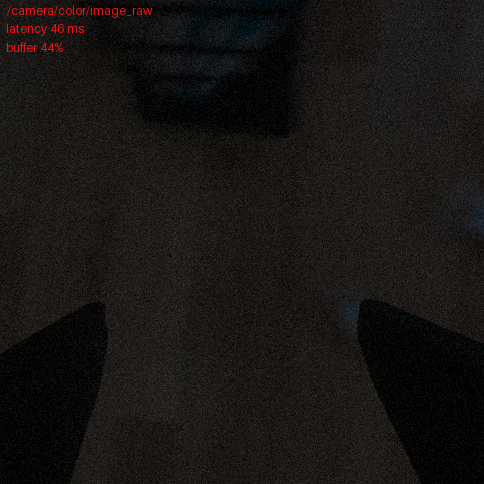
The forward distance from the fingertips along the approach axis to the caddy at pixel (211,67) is 0.148 metres.
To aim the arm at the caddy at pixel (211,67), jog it 0.004 metres to the left and 0.061 metres up.
